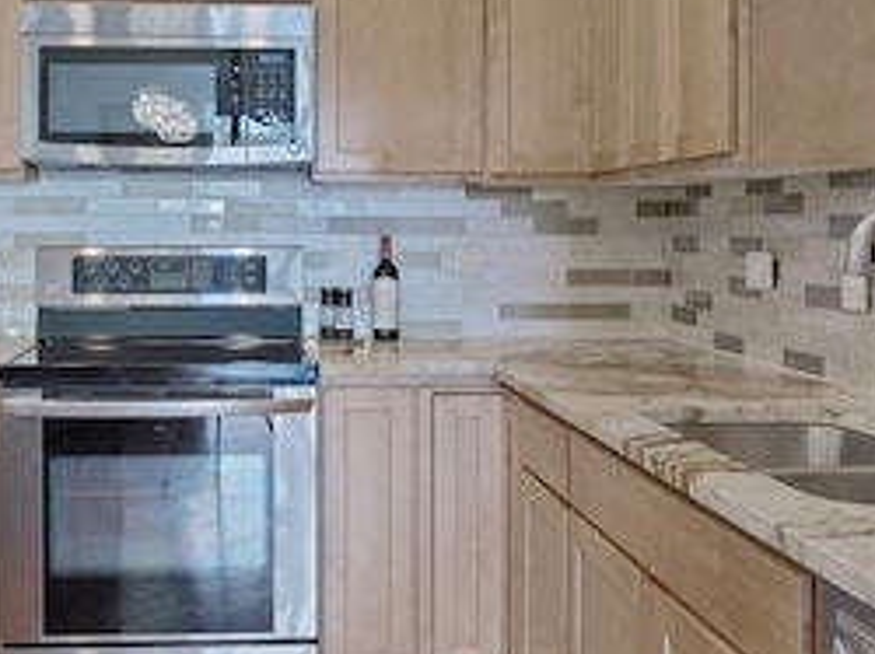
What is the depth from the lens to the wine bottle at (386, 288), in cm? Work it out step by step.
Opposite edges: (384, 233), (384, 342)
Physical span across the line of sight ≈ 32.1 cm
Span in pixels = 342 − 233 = 109 px
Focal length ≈ 1110 px
Depth = focal length × physical span / span in pixels = 1110 × 32.1 / 109 = 326.9 cm
